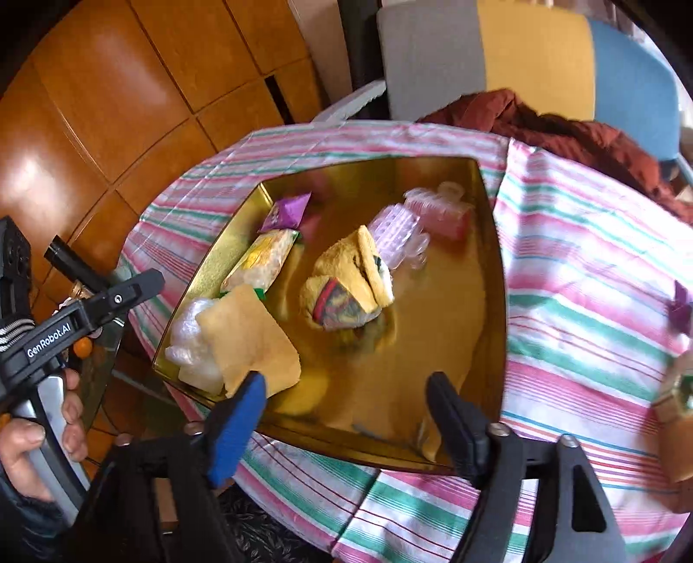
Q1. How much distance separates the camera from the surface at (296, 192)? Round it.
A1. 32cm

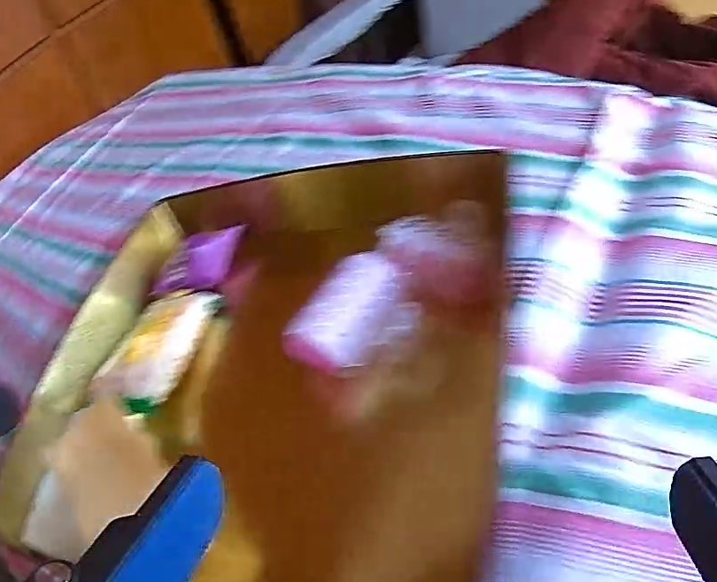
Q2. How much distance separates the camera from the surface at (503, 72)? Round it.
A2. 50cm

